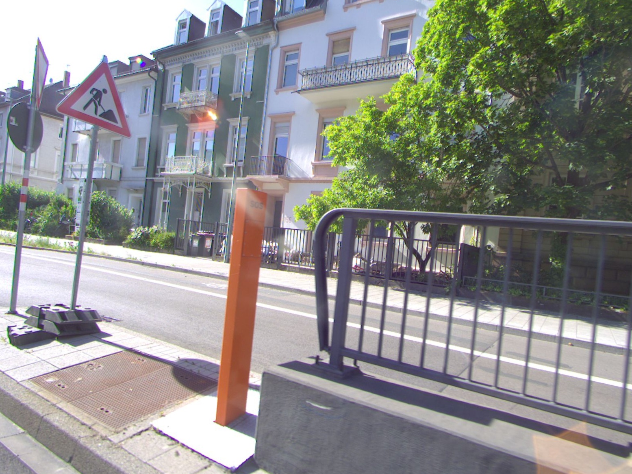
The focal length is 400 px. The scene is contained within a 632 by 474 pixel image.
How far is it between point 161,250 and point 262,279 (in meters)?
17.3

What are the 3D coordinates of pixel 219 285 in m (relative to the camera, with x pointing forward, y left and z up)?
(10.47, 2.49, -1.22)

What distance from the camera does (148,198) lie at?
27488mm

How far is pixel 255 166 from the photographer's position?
2213cm

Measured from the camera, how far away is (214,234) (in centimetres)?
1955

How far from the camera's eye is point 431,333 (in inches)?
267

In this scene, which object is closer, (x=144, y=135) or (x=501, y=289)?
(x=501, y=289)

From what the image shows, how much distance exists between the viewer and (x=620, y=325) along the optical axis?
869cm

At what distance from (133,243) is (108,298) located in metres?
13.7

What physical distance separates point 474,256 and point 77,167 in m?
30.0

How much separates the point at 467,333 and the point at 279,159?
685 inches

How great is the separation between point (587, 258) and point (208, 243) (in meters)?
15.3

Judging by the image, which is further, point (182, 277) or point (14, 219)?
point (14, 219)

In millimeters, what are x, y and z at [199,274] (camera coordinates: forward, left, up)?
(12273, 3496, -1101)

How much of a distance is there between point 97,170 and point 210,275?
71.8 feet

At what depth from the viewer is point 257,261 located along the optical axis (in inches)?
111

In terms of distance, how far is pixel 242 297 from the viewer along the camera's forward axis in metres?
8.93

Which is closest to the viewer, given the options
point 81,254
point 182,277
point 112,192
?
point 182,277

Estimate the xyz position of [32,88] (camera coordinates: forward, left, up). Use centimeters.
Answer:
(515, 347, 175)

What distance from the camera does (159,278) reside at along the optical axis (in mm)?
10806

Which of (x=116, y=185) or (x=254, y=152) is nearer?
(x=254, y=152)

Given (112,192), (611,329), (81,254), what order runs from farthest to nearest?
(112,192), (81,254), (611,329)

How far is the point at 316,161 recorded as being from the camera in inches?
789
